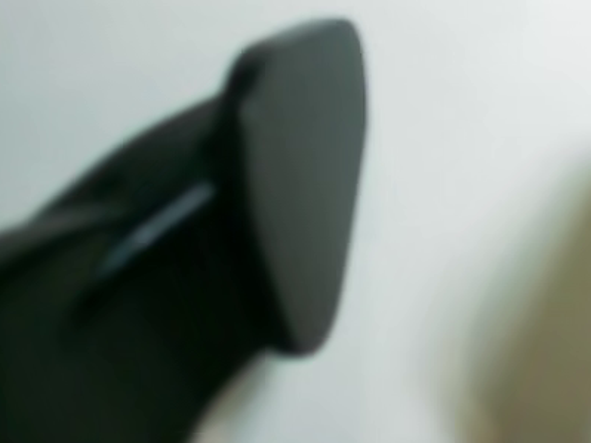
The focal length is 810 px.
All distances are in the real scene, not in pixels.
Distance between point (359, 350) and point (569, 366) please
A rough figure will do. Answer in a sentence. -> The direct distance between point (359, 350) and point (569, 366) works out to 37 millimetres.
Work out how far point (431, 439) is from the camera's viewpoint. A rough figure will do. Answer in a sentence. -> The range from the camera to point (431, 439) is 143 millimetres.
Estimate depth: point (533, 9). A rough figure will do. Answer in a sentence. -> The range from the camera to point (533, 9) is 128 millimetres.
What's the range from the camera to point (359, 350)? A rough figure will do. Answer in a sentence. -> Relative to the camera, point (359, 350) sits at a depth of 141 millimetres.
What's the depth of point (505, 40) in this frame? A rough figure will do. Answer in a sentence. -> The distance between the camera and point (505, 40) comes out to 130 millimetres.
